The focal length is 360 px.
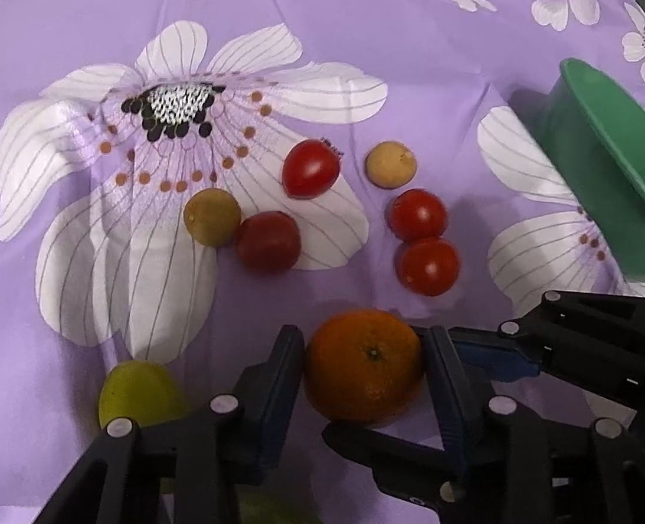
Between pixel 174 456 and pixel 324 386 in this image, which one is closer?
pixel 174 456

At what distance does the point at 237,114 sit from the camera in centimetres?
16.9

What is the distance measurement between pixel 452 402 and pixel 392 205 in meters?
0.133

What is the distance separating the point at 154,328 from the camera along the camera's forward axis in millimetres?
137

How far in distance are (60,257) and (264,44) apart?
204mm

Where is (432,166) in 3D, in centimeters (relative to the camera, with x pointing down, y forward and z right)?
(-5.8, 20.7, 6.6)

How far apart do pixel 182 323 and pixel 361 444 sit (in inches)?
3.35

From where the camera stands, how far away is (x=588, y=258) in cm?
17.8

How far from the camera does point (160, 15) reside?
0.746 ft

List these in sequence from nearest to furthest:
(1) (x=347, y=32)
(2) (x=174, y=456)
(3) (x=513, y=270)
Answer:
(2) (x=174, y=456)
(3) (x=513, y=270)
(1) (x=347, y=32)

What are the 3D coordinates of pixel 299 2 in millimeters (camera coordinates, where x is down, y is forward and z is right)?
(-243, 278, -30)

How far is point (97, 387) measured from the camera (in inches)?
4.06

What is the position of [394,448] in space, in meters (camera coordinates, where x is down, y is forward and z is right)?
(0.055, 0.095, 0.020)

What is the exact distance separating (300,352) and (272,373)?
2.0 cm

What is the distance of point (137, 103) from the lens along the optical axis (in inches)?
5.81

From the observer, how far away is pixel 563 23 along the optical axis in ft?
1.604

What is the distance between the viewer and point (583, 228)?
182mm

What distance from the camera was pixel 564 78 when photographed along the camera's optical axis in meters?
0.182

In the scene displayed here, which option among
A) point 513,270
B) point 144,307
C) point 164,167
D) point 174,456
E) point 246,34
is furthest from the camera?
point 246,34

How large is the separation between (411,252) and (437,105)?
11.3 cm

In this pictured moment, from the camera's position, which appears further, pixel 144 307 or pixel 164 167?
pixel 164 167

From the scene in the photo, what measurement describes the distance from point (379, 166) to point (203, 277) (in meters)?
0.105

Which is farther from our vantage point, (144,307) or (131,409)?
(144,307)
